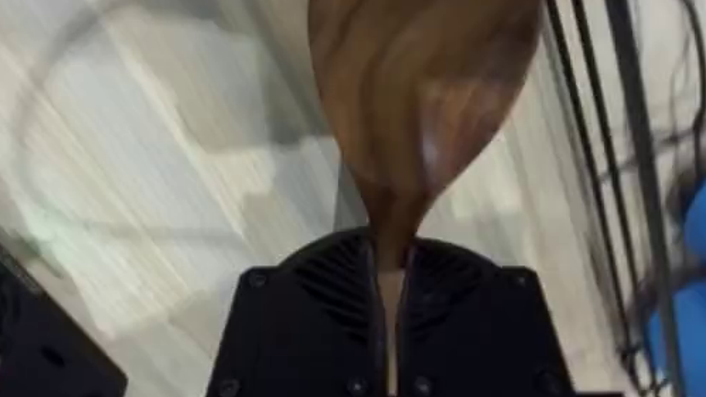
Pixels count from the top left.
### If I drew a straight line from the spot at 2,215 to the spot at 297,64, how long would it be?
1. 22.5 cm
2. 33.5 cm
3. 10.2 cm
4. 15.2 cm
4

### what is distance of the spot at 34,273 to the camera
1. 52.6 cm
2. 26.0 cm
2

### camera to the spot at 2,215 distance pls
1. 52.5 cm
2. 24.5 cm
2

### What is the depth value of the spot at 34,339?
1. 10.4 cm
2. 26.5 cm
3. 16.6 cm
2

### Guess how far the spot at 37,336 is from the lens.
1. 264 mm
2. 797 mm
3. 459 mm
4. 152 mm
1

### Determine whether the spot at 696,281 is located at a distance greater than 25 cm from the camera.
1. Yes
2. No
1

